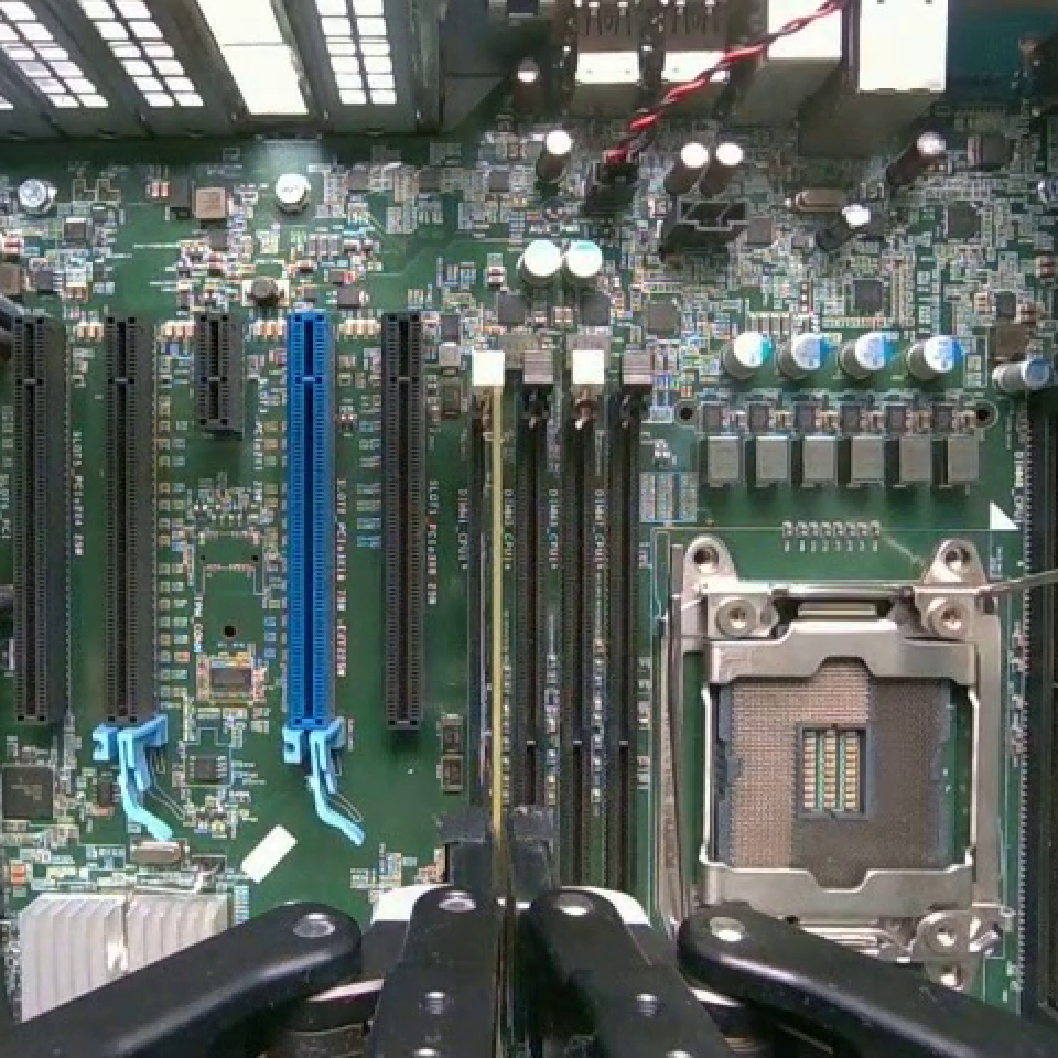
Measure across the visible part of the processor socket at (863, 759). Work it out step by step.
Physical span ≈ 7.6 cm
Edges: (662, 759), (999, 759)
Apparent span = 999 − 662 = 337 px
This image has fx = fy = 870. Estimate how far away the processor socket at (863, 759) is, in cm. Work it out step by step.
Depth = focal length × physical span / apparent span = 870 × 7.6 / 337 = 19.6 cm
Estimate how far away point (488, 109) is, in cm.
19.5
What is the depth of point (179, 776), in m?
0.199
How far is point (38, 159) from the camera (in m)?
0.198
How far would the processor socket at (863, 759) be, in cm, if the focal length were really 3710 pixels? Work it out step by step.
Depth = focal length × physical span / apparent span = 3710 × 7.6 / 337 = 83.7 cm
